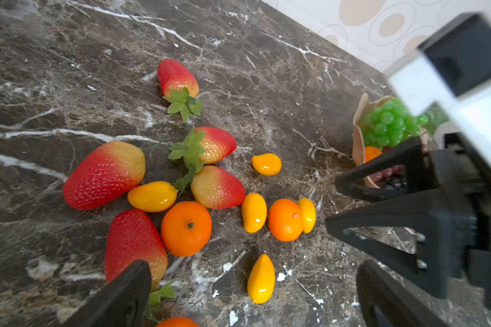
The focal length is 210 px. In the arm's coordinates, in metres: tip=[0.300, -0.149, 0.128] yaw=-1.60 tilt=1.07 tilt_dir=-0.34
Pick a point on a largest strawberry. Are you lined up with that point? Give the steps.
Largest strawberry: pixel (104, 175)
Spot straight below the gripper: (182, 280)
Offset right in the picture ≈ -0.077 m
Offset up in the picture ≈ 0.067 m
Picture right, in the arm's axes = (cos(yaw), sin(yaw)) = (cos(-1.60), sin(-1.60)) = (-0.029, -1.000)
Picture up, in the arm's axes = (-sin(yaw), cos(yaw)) = (1.000, -0.029)
Move = offset right × picture right + offset up × picture up = -0.077 × (-0.029, -1.000) + 0.067 × (1.000, -0.029) = (0.069, 0.075) m
Goal = tip + move = (0.300, -0.149) + (0.069, 0.075) = (0.369, -0.074) m
Length of the move = √(0.069² + 0.075²) = 0.102 m
Lined up (within 0.02 m)? 0.102 ≥ 0.02, so no
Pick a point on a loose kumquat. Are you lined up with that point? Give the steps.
Loose kumquat: pixel (260, 278)
Spot straight below the gripper: (182, 280)
Offset right in the picture ≈ 0.066 m
Offset up in the picture ≈ 0.001 m
Picture right, in the arm's axes = (cos(yaw), sin(yaw)) = (cos(-1.60), sin(-1.60)) = (-0.029, -1.000)
Picture up, in the arm's axes = (-sin(yaw), cos(yaw)) = (1.000, -0.029)
Move = offset right × picture right + offset up × picture up = 0.066 × (-0.029, -1.000) + 0.001 × (1.000, -0.029) = (-0.001, -0.066) m
Goal = tip + move = (0.300, -0.149) + (-0.001, -0.066) = (0.299, -0.215) m
Length of the move = √((-0.001)² + (-0.066)²) = 0.066 m
Lined up (within 0.02 m)? 0.066 ≥ 0.02, so no
